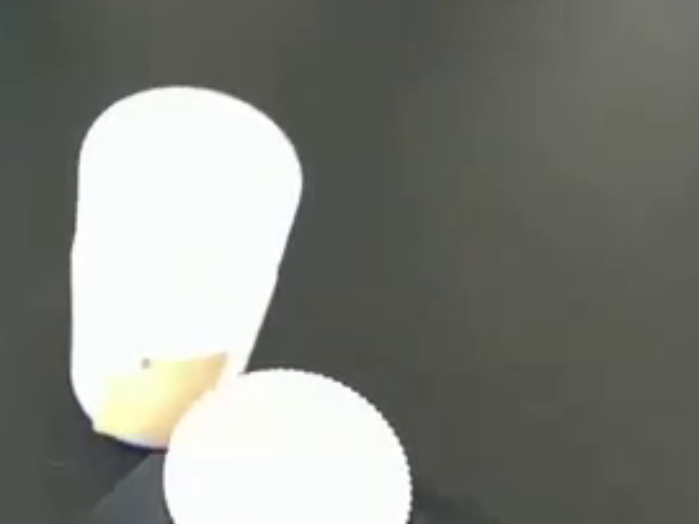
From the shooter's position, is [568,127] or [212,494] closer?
[212,494]

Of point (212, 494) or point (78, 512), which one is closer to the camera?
point (212, 494)

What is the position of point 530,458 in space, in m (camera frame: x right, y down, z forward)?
(0.036, 0.040, 0.176)

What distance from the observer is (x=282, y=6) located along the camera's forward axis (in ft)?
0.826

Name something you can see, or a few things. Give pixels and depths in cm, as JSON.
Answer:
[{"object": "white bottle", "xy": [187, 241], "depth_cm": 11.3}, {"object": "white cap", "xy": [287, 491], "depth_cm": 8.6}]

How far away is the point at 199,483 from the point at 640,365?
0.141 metres

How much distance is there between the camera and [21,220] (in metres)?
0.177

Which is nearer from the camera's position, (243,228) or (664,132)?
(243,228)

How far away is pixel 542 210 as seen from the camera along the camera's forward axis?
8.87 inches

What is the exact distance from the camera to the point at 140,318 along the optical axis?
121 mm

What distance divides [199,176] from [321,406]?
1.54 inches

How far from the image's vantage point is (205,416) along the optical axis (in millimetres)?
90

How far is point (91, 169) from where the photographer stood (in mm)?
116

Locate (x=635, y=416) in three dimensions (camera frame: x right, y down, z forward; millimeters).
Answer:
(60, 34, 191)

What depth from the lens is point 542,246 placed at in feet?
0.711

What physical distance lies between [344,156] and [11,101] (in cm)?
8.4

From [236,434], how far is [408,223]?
0.125 m

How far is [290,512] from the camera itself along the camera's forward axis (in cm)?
8.5
